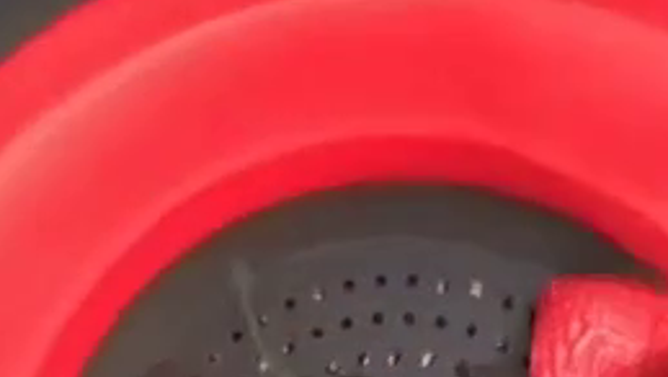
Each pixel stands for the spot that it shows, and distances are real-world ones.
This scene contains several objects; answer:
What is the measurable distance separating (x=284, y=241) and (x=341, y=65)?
0.041m

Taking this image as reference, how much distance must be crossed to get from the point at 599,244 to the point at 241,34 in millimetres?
75

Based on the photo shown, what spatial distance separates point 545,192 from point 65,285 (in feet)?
0.291

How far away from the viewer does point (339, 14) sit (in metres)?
0.143

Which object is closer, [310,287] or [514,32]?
[514,32]

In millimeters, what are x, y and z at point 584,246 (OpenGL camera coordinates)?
(46, -11, -159)

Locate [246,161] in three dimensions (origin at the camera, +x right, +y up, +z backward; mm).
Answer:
(-17, 5, -155)

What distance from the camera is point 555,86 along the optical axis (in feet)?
0.467

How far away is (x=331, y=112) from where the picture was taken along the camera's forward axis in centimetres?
15.3

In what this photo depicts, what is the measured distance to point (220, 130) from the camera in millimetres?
151

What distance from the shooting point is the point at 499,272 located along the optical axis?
16.6 cm

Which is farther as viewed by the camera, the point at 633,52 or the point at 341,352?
the point at 341,352

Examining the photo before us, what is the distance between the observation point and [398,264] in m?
0.170

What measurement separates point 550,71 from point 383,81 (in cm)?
2.8

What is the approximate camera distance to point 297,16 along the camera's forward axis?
14.3 cm

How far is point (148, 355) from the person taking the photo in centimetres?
16.5

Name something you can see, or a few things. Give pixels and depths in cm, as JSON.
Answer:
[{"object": "strawberry", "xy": [622, 347], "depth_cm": 13.7}]
